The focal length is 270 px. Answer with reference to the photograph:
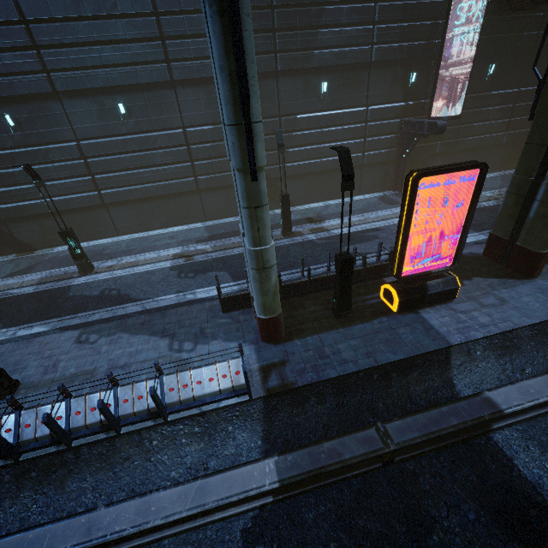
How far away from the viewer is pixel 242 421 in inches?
301

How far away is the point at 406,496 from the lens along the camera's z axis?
21.0 ft

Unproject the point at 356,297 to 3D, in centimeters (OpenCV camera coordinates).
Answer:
(331, 94, 1097)

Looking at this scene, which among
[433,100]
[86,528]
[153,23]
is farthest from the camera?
[433,100]

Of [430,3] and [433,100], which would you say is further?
[433,100]

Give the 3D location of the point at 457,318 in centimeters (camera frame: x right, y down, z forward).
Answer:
(638, 153, 952)

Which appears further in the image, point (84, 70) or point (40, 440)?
point (84, 70)

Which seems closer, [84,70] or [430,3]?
[84,70]

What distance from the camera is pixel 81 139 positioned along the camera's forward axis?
15.9 metres

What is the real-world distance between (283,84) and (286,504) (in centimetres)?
1977

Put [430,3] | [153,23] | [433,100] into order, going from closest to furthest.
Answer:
1. [153,23]
2. [430,3]
3. [433,100]

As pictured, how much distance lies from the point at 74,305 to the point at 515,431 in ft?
54.2

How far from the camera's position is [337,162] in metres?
19.6

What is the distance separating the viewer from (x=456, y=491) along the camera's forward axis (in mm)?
6398

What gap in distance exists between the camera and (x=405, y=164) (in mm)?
20094

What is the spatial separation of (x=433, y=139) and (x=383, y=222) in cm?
925

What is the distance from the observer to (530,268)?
35.2ft

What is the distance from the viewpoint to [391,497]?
6.42 m

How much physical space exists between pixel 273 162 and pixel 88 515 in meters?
18.5

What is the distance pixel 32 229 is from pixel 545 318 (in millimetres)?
26246

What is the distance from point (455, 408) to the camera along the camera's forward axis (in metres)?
7.27

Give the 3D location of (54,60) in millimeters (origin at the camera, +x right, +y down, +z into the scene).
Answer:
(-10996, -10696, 13719)

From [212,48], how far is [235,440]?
368 inches
